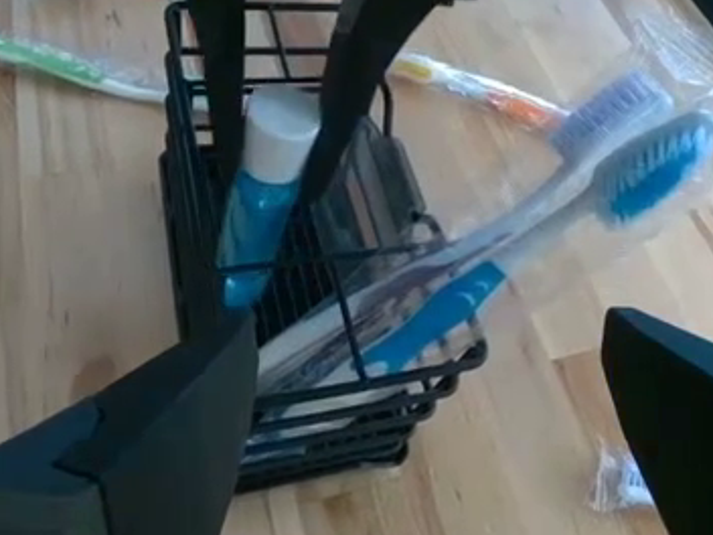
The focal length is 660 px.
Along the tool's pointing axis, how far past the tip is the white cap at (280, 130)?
84 mm.
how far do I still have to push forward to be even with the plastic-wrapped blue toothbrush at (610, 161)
50 mm.
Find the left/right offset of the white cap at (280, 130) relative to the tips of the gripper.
Left by 38 mm.
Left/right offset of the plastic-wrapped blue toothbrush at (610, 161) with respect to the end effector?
Right by 42 mm.
